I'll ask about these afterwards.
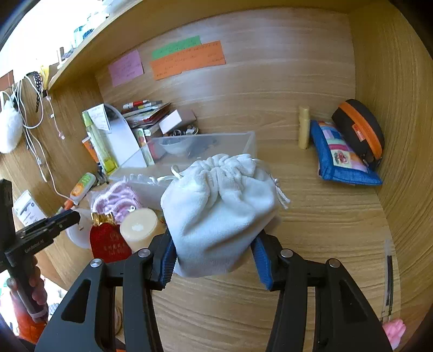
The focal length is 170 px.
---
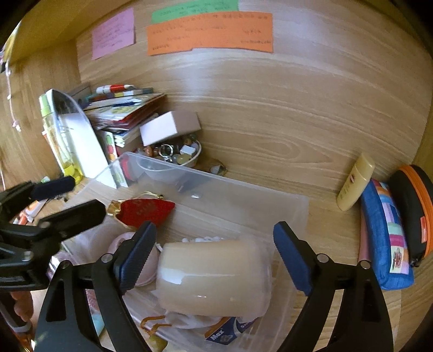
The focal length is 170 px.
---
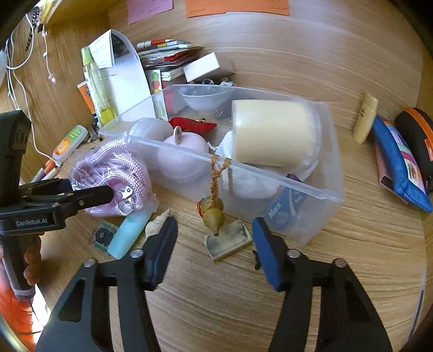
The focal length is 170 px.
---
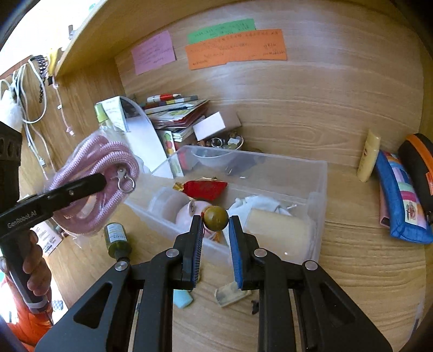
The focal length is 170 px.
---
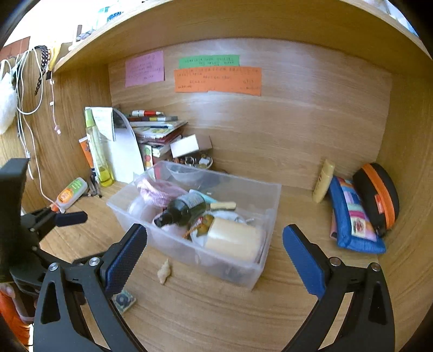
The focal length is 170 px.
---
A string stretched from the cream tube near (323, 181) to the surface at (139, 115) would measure 478 millimetres.
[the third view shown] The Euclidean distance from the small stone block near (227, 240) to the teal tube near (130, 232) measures 94 millimetres.
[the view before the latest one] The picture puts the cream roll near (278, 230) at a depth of 134 millimetres.
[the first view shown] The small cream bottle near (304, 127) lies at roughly 317 millimetres from the camera.
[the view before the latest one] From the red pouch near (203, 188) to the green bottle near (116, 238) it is 163 millimetres.
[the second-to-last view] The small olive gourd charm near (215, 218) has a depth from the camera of 111 millimetres.
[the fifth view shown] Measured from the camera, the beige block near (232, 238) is 184 millimetres away.
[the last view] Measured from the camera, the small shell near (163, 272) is 207 millimetres away.
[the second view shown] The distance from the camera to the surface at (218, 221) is 226 millimetres.
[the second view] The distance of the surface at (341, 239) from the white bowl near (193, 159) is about 260 millimetres.
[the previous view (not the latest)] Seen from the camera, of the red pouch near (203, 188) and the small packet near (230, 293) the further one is the red pouch.
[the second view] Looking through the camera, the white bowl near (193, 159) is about 249 millimetres away.
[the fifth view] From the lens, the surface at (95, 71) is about 337 millimetres away.
